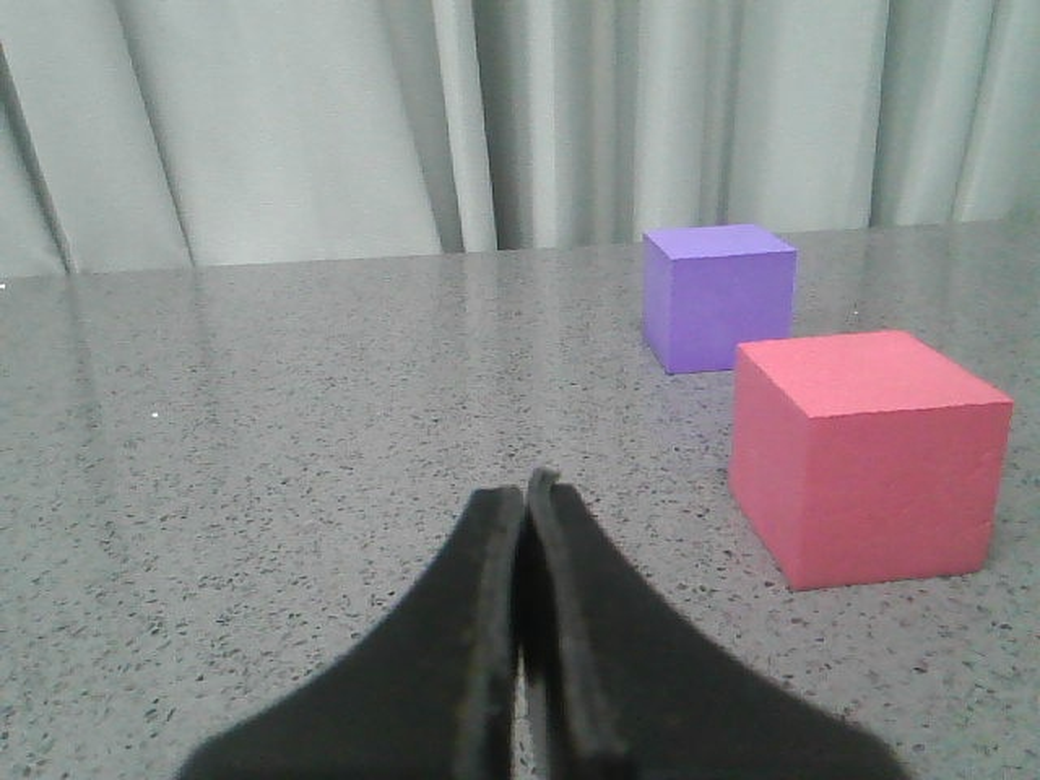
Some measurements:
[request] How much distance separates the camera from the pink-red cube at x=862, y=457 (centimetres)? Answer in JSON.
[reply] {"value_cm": 22.6}
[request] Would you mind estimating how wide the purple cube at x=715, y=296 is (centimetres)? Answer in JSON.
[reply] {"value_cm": 7.6}
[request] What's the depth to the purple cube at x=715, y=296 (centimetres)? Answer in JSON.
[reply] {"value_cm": 38.3}
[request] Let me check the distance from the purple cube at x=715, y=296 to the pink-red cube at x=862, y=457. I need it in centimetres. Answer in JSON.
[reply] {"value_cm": 16.7}
